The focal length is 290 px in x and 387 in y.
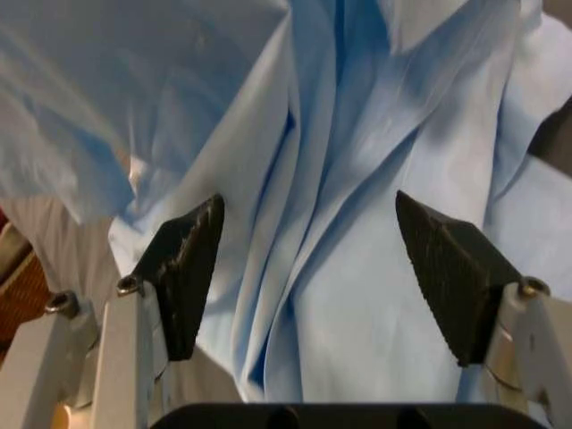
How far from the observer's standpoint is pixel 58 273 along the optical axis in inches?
18.68

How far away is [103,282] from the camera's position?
359 mm

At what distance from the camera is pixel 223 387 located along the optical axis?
237 mm

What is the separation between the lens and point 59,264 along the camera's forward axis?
46.2 cm

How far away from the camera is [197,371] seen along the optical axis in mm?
250

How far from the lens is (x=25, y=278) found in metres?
1.14
